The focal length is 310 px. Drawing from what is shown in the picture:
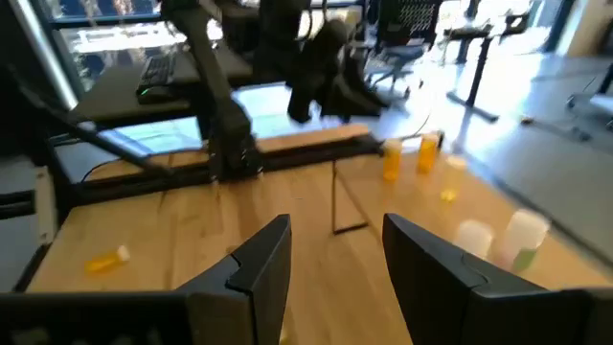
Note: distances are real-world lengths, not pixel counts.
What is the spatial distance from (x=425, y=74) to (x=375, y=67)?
0.767m

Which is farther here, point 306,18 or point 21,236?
point 21,236

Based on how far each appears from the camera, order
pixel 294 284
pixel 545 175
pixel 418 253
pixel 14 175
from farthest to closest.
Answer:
pixel 545 175
pixel 14 175
pixel 294 284
pixel 418 253

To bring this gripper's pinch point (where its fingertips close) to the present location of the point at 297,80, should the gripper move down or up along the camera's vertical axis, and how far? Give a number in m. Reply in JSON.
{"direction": "up", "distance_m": 0.144}

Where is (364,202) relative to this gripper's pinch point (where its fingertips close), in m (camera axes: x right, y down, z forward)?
(0.061, 0.022, 0.323)

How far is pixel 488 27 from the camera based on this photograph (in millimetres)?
2501

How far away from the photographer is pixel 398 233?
90 millimetres

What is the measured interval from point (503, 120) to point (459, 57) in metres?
1.589

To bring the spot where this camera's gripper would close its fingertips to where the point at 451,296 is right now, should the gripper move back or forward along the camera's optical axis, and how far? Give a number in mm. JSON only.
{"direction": "back", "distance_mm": 45}

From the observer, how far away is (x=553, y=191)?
2.016m

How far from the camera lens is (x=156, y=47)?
3355 millimetres

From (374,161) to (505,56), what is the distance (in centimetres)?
500.1

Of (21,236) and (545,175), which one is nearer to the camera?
(21,236)

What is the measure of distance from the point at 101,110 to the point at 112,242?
1.835 ft

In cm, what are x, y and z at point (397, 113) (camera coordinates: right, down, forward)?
(84.1, -59.8, 310.5)

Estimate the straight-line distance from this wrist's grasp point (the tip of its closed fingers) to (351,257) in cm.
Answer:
45.0

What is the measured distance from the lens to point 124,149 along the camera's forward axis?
644mm

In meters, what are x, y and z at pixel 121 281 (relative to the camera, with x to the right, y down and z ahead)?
(-0.315, 0.177, 0.504)

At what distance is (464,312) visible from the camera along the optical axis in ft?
0.197

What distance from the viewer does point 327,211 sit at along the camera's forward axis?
2.088 ft

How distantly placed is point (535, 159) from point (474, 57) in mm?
2374

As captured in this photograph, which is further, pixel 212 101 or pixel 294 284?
pixel 212 101

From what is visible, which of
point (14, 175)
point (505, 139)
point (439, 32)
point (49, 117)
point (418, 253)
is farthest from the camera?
point (505, 139)

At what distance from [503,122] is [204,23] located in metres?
3.003

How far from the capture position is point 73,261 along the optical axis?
540mm

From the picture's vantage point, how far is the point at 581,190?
79.36 inches

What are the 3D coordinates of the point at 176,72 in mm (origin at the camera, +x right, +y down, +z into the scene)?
(-470, -348, 1063)
